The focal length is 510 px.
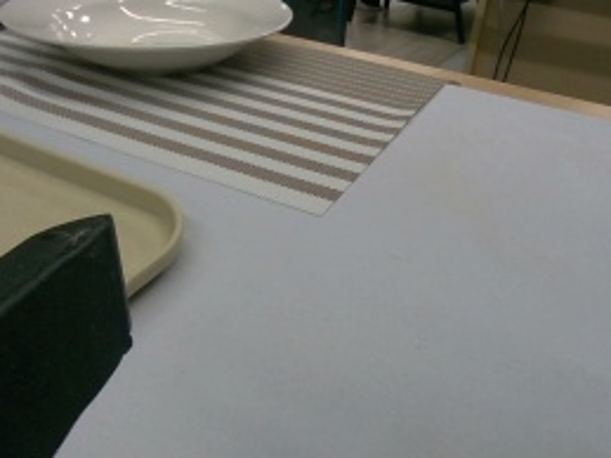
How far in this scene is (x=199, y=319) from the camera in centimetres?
18.8

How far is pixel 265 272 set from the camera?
21.0 centimetres

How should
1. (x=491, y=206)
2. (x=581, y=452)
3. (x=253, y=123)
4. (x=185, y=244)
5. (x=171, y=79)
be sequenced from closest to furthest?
(x=581, y=452)
(x=185, y=244)
(x=491, y=206)
(x=253, y=123)
(x=171, y=79)

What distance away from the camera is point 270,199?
25.5 centimetres

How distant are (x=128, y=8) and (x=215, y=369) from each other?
40.5cm

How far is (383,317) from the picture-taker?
19.0 cm

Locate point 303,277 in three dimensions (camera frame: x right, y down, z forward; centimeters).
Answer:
(0.0, 2.0, 20.8)

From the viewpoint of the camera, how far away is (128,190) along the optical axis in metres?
0.236

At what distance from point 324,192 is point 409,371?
0.117m

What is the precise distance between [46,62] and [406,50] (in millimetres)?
2699

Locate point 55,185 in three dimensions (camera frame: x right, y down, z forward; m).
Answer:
(-0.117, -0.020, 0.250)

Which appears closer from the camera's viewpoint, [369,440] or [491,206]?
[369,440]

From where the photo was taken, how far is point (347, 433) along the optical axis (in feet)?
0.493

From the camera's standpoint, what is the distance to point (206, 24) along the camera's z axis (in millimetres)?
465

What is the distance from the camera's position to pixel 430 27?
129.47 inches

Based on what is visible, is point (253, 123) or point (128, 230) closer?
point (128, 230)

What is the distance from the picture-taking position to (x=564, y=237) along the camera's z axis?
23.4cm

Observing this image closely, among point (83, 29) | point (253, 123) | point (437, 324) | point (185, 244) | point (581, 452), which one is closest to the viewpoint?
point (581, 452)

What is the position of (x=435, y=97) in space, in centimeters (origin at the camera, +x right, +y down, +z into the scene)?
(9.8, -9.8, 38.0)

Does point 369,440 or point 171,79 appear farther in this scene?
point 171,79

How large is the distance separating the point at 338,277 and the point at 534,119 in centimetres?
22.8

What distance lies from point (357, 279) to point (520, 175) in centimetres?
13.5

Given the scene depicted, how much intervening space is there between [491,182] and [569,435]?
6.11 inches
